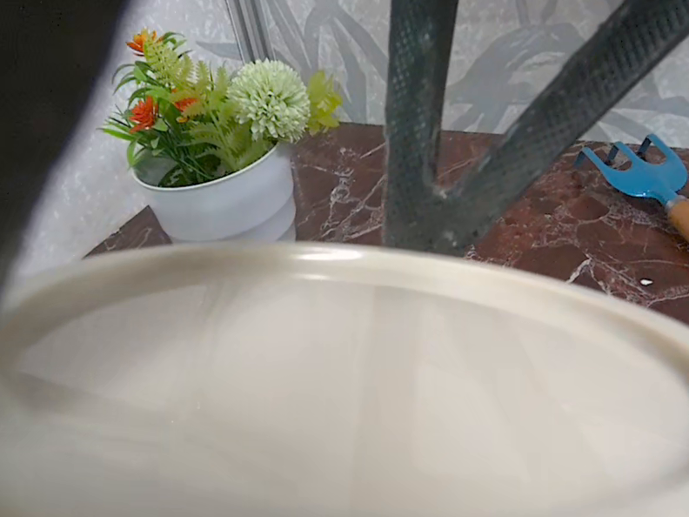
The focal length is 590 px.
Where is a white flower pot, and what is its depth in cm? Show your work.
Position in the image: (240, 207)
Edge pixels: (148, 203), (293, 191)
Size in pixels = √((293 − 148)² + (203 − 191)²) = 145 px
Real size ≈ 11.5 cm
Depth = focal length × real size / size in pixels = 590 × 11.5 / 145 = 46.8 cm
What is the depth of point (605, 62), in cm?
10.2
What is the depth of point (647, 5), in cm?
9.9
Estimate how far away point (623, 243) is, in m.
0.485
